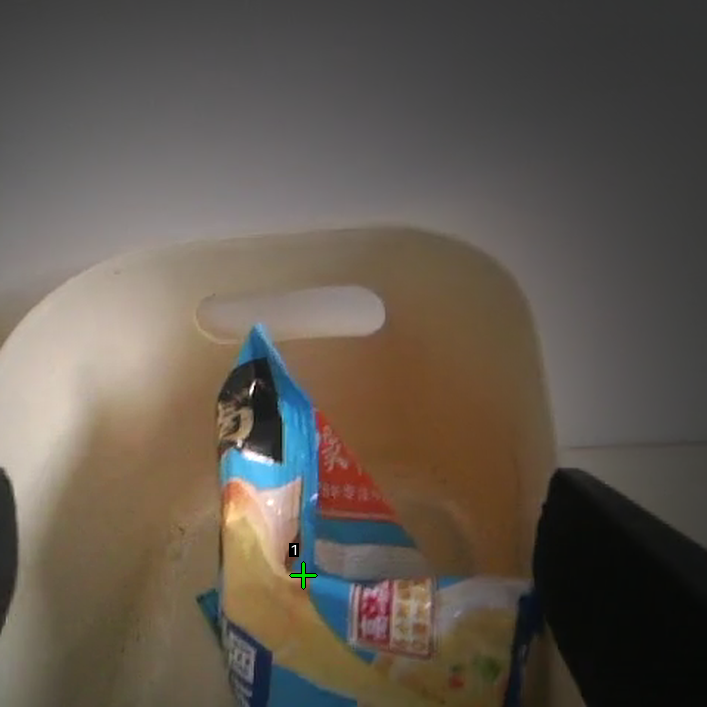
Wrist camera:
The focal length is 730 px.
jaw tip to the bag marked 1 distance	68 millimetres
